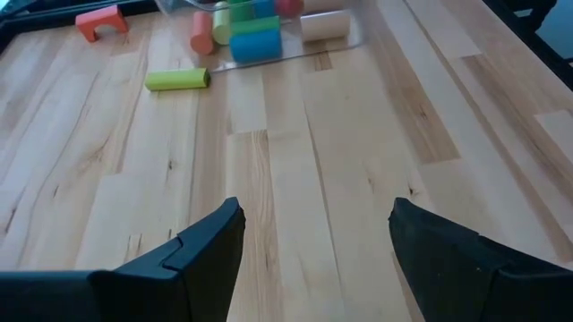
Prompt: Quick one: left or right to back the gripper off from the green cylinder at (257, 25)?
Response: right

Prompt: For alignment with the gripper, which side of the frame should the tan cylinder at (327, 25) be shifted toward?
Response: left

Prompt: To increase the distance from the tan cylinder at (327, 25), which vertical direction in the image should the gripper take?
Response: down

